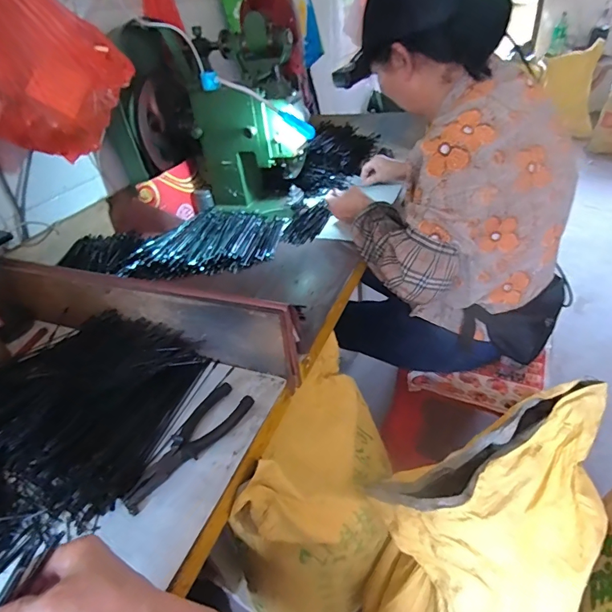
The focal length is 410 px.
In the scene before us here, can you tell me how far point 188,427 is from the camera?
1.736 feet

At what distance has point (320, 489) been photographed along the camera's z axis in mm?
651

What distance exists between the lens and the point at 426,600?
0.65 meters

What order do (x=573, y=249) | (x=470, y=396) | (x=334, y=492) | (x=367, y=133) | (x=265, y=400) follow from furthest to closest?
(x=573, y=249), (x=367, y=133), (x=470, y=396), (x=334, y=492), (x=265, y=400)

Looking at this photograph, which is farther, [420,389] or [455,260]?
[420,389]

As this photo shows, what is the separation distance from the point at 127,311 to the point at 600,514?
0.80m

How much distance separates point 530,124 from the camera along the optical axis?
63.7 centimetres

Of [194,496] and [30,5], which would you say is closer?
[194,496]

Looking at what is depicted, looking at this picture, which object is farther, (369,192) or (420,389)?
(369,192)

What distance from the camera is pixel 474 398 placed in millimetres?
906

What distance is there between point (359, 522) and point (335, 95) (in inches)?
92.80

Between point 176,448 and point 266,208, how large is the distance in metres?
0.70

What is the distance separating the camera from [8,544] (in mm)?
441

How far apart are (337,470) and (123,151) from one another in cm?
87.9

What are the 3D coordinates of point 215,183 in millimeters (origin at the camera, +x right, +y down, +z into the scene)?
(-233, -315, 1066)

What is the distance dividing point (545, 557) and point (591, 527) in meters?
0.08

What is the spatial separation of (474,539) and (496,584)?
7.0 centimetres

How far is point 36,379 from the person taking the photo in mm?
530

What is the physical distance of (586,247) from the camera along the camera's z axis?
7.740ft

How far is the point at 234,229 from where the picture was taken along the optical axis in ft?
3.13

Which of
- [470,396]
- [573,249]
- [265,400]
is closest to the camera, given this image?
[265,400]

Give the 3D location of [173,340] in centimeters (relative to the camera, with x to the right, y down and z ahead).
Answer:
(-19.7, 5.1, 61.5)

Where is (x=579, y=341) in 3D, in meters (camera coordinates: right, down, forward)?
(1.194, 0.155, 1.803)
